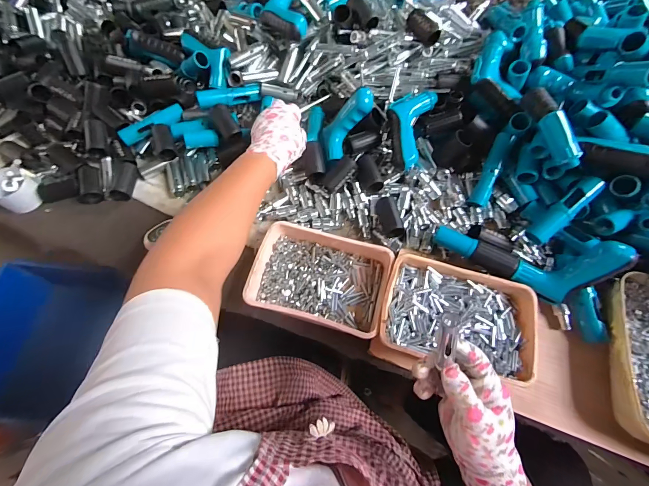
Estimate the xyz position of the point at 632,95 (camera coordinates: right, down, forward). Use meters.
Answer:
(0.467, -0.223, 0.474)

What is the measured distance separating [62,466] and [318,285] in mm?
341

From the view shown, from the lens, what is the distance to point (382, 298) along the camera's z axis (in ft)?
1.478

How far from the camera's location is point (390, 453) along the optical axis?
511 mm

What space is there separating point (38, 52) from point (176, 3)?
0.335m

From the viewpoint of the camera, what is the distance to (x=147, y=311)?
0.947ft

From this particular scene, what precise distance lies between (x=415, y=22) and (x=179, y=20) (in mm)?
535

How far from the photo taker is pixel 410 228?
1.717 ft

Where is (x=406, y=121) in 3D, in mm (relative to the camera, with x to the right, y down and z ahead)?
(141, -210, 540)

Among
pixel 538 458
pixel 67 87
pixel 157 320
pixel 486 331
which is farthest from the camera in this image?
pixel 538 458

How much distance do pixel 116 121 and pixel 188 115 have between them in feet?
0.456

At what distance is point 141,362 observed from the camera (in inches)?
9.91

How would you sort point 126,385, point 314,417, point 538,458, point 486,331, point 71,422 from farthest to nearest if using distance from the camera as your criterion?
point 538,458 > point 314,417 > point 486,331 > point 126,385 > point 71,422

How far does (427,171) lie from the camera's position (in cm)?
54.8

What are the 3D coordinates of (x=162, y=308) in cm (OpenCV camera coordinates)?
(-15.0, 6.1, 29.0)

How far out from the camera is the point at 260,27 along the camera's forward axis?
0.603 metres

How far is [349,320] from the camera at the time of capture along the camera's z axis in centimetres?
47.6

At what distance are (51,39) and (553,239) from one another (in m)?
1.142

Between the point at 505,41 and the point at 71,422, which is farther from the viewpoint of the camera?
the point at 505,41

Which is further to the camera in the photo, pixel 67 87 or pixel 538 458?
pixel 538 458

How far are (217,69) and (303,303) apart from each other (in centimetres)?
47.7

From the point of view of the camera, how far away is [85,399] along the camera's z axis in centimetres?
22.3

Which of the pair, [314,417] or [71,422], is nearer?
[71,422]
